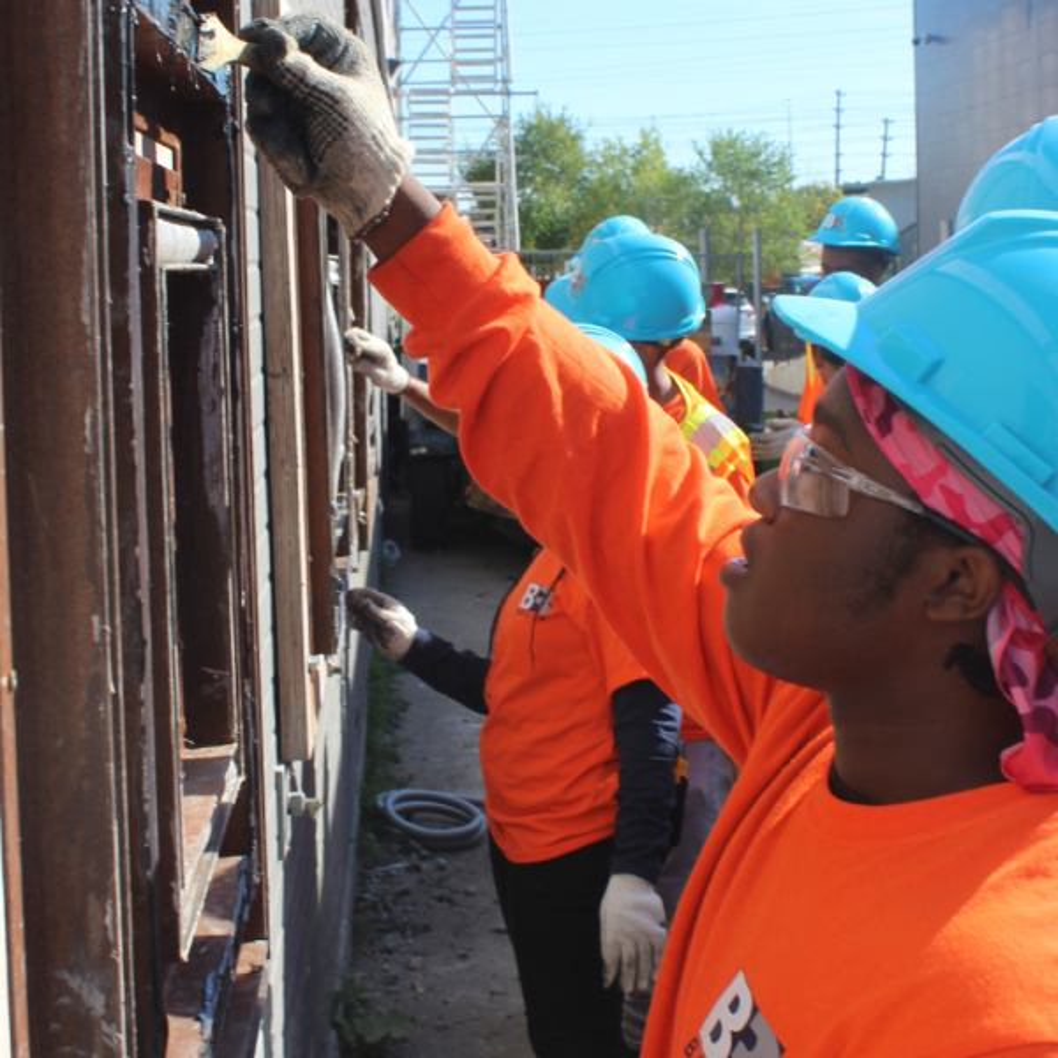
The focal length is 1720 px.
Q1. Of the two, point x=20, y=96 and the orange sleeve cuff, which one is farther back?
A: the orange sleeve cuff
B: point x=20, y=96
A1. A

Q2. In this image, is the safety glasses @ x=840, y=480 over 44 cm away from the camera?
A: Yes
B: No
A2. A

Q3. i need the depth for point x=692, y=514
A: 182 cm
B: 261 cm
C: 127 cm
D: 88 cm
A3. C

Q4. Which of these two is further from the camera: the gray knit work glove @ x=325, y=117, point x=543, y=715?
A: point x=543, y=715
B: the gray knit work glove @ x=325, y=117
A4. A

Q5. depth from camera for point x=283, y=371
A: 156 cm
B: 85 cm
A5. A

